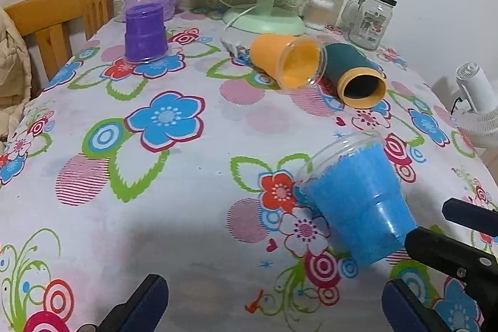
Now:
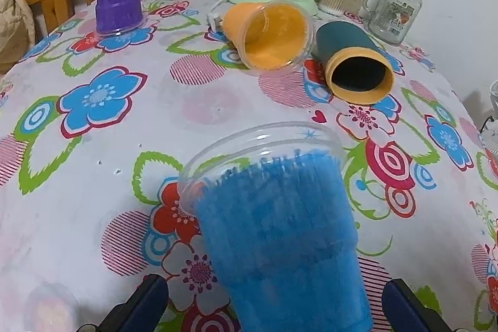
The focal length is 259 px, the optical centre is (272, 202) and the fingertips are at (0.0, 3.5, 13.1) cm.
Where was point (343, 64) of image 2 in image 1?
[352, 81]
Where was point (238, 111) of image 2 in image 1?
[289, 123]
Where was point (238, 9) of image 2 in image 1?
[264, 41]
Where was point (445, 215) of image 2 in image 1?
[436, 179]
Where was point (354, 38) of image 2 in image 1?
[355, 59]
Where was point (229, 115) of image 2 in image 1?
[285, 126]
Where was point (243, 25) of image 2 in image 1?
[280, 59]
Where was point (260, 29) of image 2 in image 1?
[289, 59]
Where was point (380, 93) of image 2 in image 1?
[376, 98]
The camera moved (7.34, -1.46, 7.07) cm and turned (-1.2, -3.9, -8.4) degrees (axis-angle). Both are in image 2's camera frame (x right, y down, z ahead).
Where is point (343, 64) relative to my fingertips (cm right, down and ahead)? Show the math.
Match in image 1: (352, 81)
Lens distortion: too large to triangulate
Depth ≈ 24.9 cm
Right of the camera ≈ 7.8 cm
Down from the camera ≈ -15.3 cm
Offset = (right, down, depth) − fingertips = (7.8, -15.3, 24.9) − (0.0, 3.5, 13.1) = (7.8, -18.8, 11.8) cm
Would closing now pinch that exact spot? no
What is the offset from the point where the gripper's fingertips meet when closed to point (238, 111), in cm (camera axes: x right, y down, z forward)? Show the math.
Match in image 1: (289, 123)
Lens distortion: small
Corrected for the turn = (289, 123) rotated by (1.2, 3.9, 8.4) degrees = (319, 121)
Shift in x = 319 − 238 = 81 px
Pixels from centre = 319 − 272 = 47 px
Depth = (focal length × move right − pixels from centre × move ahead) / shift = (259 × 7.34 − 47 × 7.07) / 81 = (1901.06 − 332.29) / 81 = 1568.77 / 81 = 19.4 cm
Right of the camera ≈ -2.7 cm
Down from the camera ≈ -7.2 cm
Offset = (right, down, depth) − fingertips = (-2.7, -7.2, 19.4) − (0.0, 3.5, 13.1) = (-2.7, -10.7, 6.3) cm
Would closing now pinch that exact spot? no
